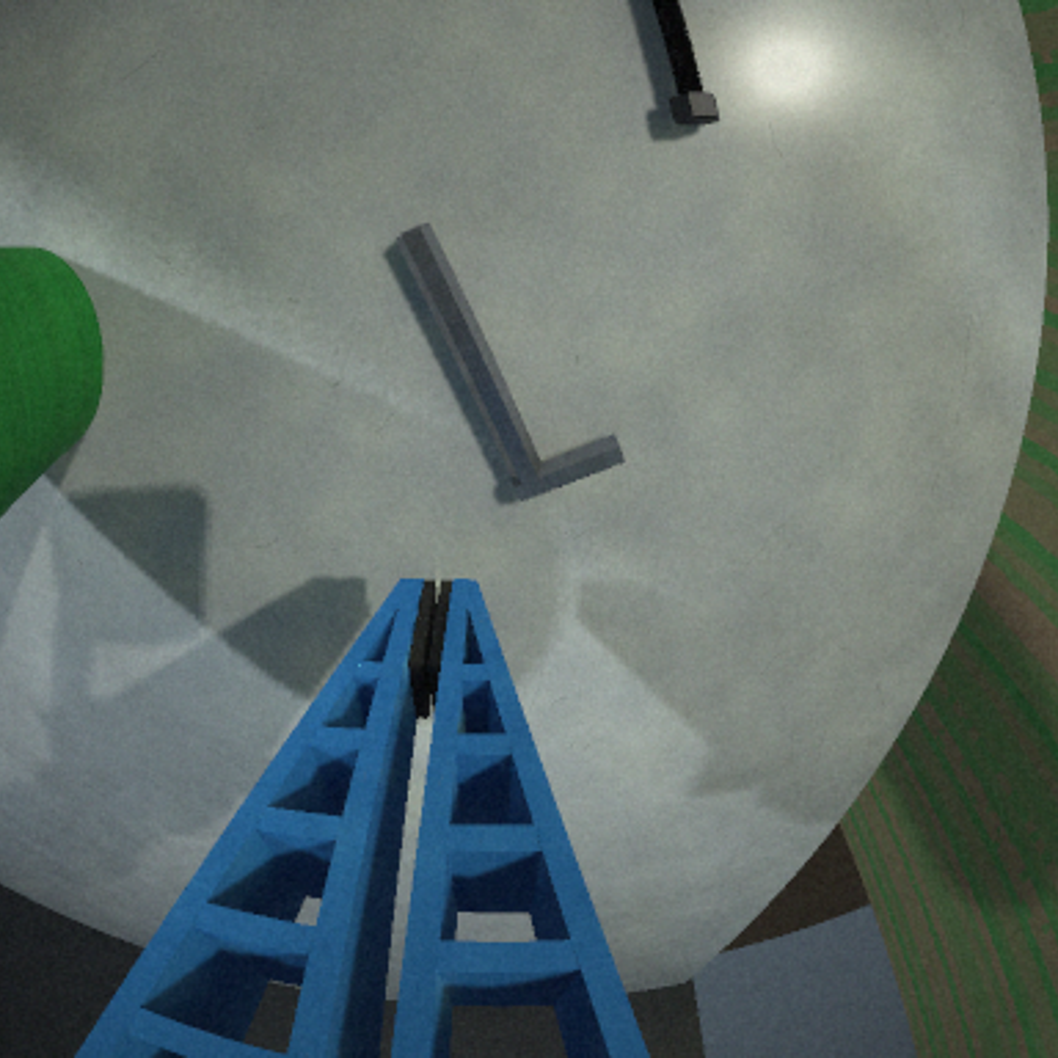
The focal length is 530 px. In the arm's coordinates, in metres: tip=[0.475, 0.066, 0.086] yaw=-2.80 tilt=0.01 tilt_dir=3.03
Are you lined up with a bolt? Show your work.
Bolt: pixel (684, 67)
Spot straight below the gripper: (453, 501)
Error right in the picture ≈ 0.050 m
Error up in the picture ≈ 0.102 m
Picture right, in the arm's axes = (cos(yaw), sin(yaw)) = (cos(-2.80), sin(-2.80)) = (-0.942, -0.335)
Picture up, in the arm's axes = (-sin(yaw), cos(yaw)) = (0.335, -0.942)
Move = error right × picture right + error up × picture up = 0.050 × (-0.942, -0.335) + 0.102 × (0.335, -0.942) = (-0.013, -0.113) m
Goal = tip + move = (0.475, 0.066) + (-0.013, -0.113) = (0.462, -0.047) m
Distance to move = √((-0.013)² + (-0.113)²) = 0.114 m
Lined up (within 0.02 m)? 0.114 ≥ 0.02, so no
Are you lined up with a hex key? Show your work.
Hex key: pixel (491, 378)
Spot straight below the gripper: (453, 501)
Error right in the picture ≈ 0.010 m
Error up in the picture ≈ 0.033 m
Picture right, in the arm's axes = (cos(yaw), sin(yaw)) = (cos(-2.80), sin(-2.80)) = (-0.942, -0.335)
Picture up, in the arm's axes = (-sin(yaw), cos(yaw)) = (0.335, -0.942)
Move = error right × picture right + error up × picture up = 0.010 × (-0.942, -0.335) + 0.033 × (0.335, -0.942) = (0.002, -0.034) m
Goal = tip + move = (0.475, 0.066) + (0.002, -0.034) = (0.477, 0.032) m
Distance to move = √(0.002² + (-0.034)²) = 0.034 m
Lined up (within 0.02 m)? 0.034 ≥ 0.02, so no
